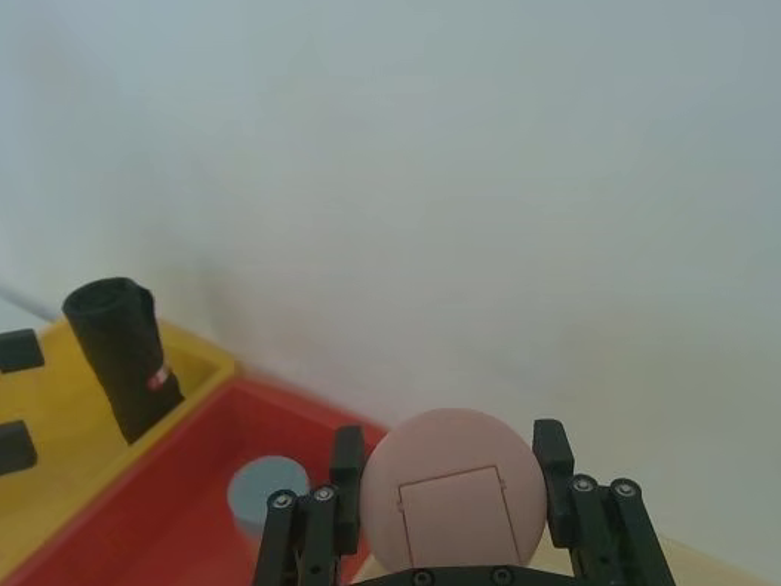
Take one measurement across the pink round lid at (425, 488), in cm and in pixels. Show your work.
True size ~ 4.4 cm
Edges: (362, 492), (543, 483)
Apparent size = sqrt((543 - 362)**2 + (492 - 483)**2) = 181 px
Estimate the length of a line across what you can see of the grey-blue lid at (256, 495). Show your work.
True size ~ 4.8 cm
Edges: (234, 516), (295, 462)
Apparent size = sqrt((295 - 234)**2 + (516 - 462)**2) = 81 px
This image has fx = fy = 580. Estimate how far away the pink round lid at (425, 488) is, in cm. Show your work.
Depth = focal length * true size / apparent size = 580 * 4.4 / 181 = 14.1 cm
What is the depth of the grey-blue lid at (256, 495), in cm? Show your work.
Depth = focal length * true size / apparent size = 580 * 4.8 / 81 = 34.4 cm
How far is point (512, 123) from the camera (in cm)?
25.7
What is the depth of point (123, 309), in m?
0.37
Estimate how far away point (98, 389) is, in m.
0.53
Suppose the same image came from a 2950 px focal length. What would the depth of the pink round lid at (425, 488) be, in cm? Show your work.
Depth = focal length * true size / apparent size = 2950 * 4.4 / 181 = 71.7 cm
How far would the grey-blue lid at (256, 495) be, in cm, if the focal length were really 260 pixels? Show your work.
Depth = focal length * true size / apparent size = 260 * 4.8 / 81 = 15.4 cm
